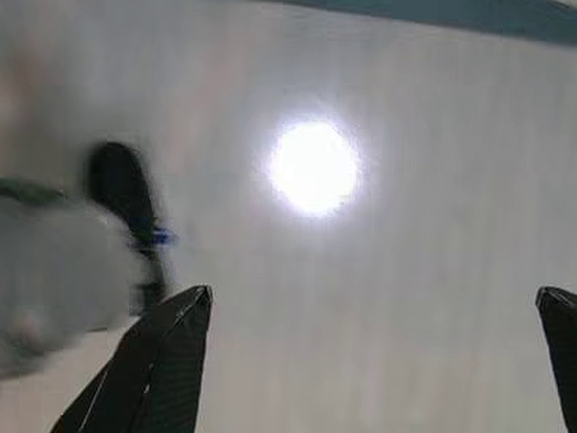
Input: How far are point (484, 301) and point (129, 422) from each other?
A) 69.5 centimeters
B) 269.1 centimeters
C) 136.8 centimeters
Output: A
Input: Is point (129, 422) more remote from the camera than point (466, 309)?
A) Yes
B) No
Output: B
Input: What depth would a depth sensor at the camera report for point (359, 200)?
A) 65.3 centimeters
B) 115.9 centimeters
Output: A
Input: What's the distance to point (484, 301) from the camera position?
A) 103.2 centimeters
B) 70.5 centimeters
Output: B
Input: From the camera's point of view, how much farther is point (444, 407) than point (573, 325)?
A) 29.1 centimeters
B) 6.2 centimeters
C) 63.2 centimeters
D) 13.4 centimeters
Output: C
